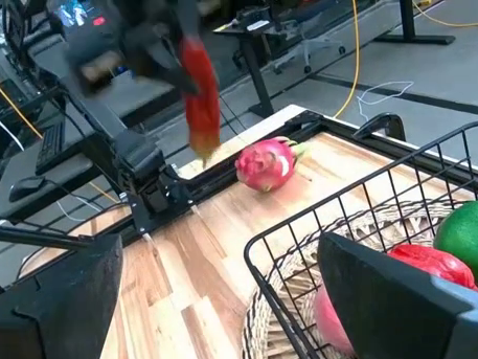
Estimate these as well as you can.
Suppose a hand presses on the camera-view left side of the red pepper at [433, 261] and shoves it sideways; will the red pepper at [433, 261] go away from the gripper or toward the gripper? Away from the gripper.
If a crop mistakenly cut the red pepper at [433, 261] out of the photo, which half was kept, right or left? Left.
